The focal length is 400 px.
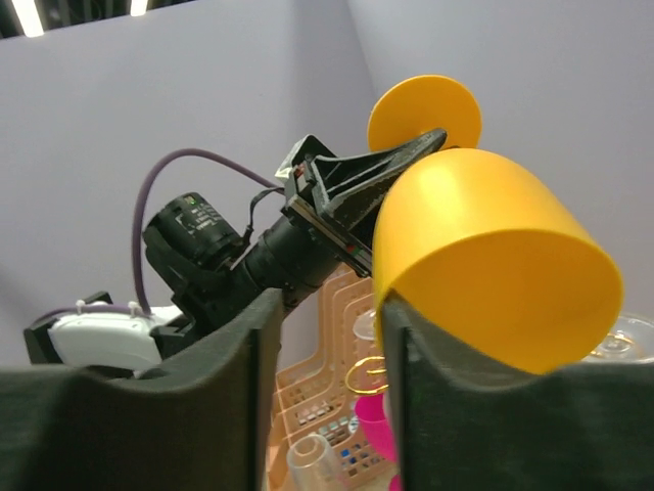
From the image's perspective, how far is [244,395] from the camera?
107mm

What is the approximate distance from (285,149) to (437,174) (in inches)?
32.06

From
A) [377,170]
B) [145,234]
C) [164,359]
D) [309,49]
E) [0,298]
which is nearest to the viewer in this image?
[164,359]

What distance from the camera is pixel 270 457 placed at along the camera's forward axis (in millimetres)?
756

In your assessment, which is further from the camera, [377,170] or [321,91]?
[321,91]

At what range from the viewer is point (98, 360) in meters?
0.414

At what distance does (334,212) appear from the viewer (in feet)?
0.778

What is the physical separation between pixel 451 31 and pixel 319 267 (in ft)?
2.223

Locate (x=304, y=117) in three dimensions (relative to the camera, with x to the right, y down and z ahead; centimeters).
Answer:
(-7.1, -31.5, 94.6)

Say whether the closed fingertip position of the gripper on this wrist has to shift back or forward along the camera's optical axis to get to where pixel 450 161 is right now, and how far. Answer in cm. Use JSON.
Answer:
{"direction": "forward", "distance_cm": 2.3}

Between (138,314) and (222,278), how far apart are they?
156mm

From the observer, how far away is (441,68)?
80.6 centimetres

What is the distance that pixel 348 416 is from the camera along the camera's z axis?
737 mm

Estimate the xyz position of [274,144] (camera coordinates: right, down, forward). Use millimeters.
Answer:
(-137, -245, 926)

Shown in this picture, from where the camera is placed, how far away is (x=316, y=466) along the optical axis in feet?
1.705

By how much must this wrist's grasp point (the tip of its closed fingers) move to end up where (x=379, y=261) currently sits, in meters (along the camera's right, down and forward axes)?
(0.019, -0.012, 0.007)

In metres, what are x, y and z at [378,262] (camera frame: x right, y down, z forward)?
(0.018, 0.004, 0.158)

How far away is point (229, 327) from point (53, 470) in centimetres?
6.0

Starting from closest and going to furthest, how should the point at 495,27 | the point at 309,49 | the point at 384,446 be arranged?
the point at 384,446
the point at 495,27
the point at 309,49

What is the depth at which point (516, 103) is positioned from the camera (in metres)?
0.706

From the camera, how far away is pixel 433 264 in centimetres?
13.1

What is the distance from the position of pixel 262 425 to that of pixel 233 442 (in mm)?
18

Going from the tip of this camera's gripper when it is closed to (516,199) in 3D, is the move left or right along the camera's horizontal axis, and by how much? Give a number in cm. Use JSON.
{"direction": "right", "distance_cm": 6.4}

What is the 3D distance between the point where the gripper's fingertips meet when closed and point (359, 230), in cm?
10.2

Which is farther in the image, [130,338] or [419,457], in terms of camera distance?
[130,338]

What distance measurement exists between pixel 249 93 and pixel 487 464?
936 millimetres

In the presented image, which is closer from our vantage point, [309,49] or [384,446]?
[384,446]
